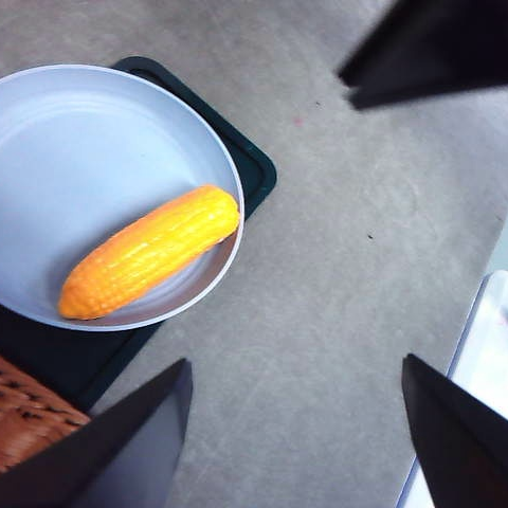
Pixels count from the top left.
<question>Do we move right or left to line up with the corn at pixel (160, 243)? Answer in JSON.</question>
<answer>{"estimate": "left"}</answer>
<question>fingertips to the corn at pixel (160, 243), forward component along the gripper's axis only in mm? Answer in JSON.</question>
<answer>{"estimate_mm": 203}</answer>
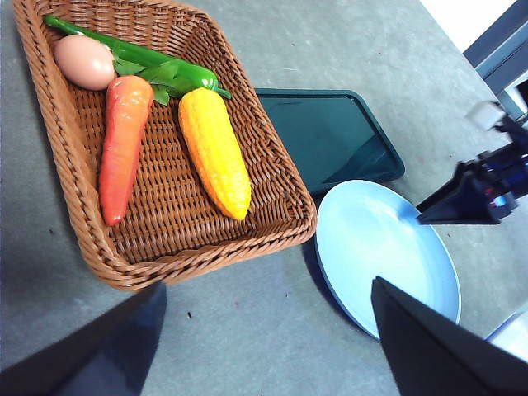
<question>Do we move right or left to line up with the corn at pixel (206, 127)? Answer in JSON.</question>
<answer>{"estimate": "left"}</answer>
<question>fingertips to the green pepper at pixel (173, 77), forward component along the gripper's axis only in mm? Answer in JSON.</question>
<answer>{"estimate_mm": 301}</answer>
